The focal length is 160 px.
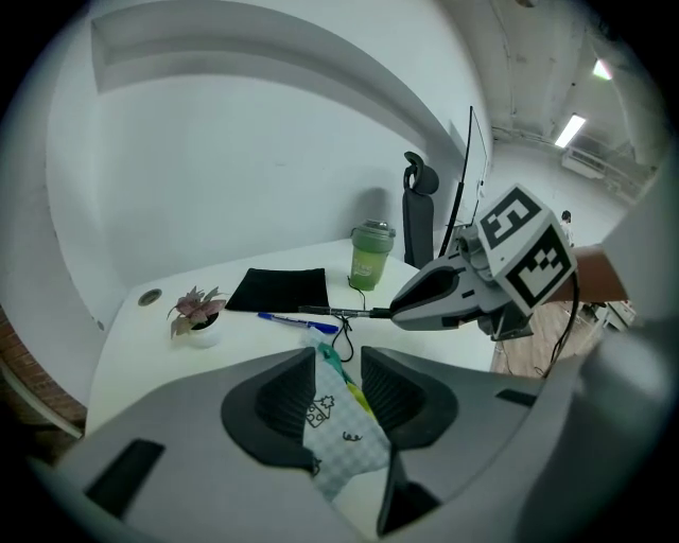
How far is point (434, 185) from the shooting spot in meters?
0.68

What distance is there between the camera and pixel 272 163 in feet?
1.45

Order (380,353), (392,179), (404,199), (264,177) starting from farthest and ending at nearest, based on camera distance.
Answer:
(392,179) → (404,199) → (264,177) → (380,353)

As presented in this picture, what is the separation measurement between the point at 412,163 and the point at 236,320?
84.1 cm

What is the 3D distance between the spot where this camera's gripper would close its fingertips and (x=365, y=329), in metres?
0.16

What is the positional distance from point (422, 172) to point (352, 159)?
0.30m

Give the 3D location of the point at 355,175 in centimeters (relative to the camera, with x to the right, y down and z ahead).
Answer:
(8.1, -43.1, 66.4)

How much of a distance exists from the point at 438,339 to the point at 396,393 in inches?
9.23

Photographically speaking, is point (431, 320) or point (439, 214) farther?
point (439, 214)

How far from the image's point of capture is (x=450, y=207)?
159.9 centimetres

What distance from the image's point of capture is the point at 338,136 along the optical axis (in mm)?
530

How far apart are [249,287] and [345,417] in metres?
0.30

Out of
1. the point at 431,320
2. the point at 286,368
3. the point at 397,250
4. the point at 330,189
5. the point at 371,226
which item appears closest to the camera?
the point at 286,368

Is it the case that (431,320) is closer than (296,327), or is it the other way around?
(431,320)

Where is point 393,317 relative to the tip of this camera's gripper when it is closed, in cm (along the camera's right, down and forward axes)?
(5.9, 0.5, 7.7)

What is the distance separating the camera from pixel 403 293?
20.1 centimetres

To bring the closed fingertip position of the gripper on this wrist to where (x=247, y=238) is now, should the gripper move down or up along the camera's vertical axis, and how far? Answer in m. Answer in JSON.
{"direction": "up", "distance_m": 0.161}

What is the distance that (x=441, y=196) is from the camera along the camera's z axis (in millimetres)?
1344

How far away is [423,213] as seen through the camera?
0.67 metres

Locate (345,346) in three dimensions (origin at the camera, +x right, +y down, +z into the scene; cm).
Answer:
(1.1, 11.5, 22.8)

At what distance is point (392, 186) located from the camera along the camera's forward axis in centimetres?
84.7

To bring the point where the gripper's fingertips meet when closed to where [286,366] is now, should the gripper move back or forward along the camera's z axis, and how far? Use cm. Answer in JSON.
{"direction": "back", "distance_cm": 4.0}

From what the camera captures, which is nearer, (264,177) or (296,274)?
(296,274)

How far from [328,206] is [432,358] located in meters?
0.62

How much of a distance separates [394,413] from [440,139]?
1538mm

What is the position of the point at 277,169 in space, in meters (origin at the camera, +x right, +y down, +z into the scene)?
(-0.200, -0.334, 0.459)

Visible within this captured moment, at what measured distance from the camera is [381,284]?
1.278 ft
